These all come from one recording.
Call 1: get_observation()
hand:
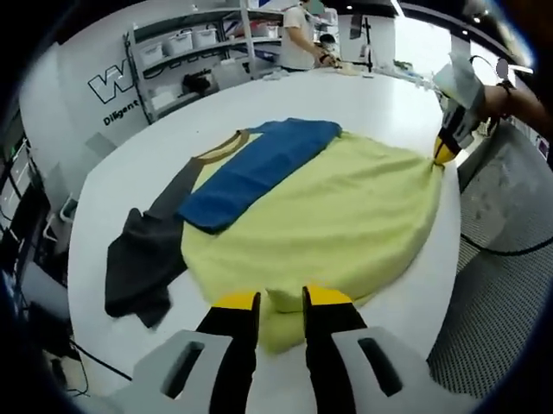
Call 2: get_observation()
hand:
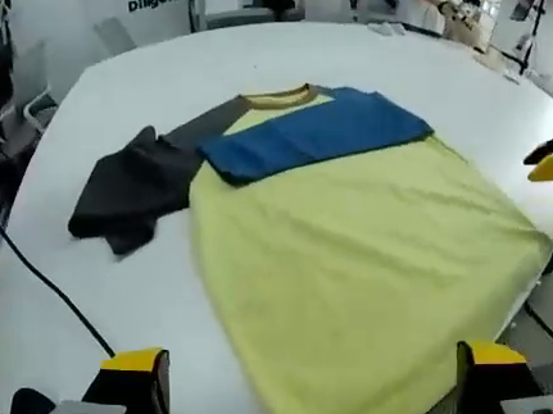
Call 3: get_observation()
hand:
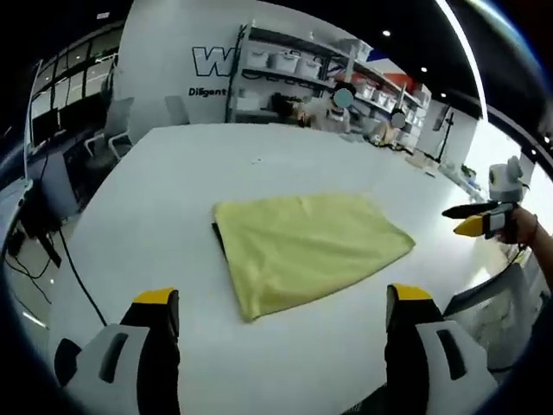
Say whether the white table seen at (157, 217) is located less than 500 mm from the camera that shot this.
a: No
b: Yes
b
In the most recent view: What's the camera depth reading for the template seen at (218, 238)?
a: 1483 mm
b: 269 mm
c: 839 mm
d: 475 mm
b
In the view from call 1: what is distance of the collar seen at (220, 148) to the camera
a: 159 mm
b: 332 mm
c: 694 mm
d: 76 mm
b
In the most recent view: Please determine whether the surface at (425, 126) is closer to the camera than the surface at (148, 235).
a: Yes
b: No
b
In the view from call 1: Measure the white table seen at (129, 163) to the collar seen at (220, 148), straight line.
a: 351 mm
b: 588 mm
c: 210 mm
a
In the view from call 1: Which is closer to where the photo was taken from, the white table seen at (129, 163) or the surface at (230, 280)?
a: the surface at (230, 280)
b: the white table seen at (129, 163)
a
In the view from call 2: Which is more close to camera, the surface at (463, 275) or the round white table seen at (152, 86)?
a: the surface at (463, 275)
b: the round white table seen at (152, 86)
a
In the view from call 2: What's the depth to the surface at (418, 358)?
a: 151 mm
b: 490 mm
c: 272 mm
a
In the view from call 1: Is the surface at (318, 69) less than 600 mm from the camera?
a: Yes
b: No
b
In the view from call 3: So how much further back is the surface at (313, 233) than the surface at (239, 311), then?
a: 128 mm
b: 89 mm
a
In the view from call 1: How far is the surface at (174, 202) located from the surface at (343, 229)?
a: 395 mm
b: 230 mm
b
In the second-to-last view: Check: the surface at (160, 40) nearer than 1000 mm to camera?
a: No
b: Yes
a
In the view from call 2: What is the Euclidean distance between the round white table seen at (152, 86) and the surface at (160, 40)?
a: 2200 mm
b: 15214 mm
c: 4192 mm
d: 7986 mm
a
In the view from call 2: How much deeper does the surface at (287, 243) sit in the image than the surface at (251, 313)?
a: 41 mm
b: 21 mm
a
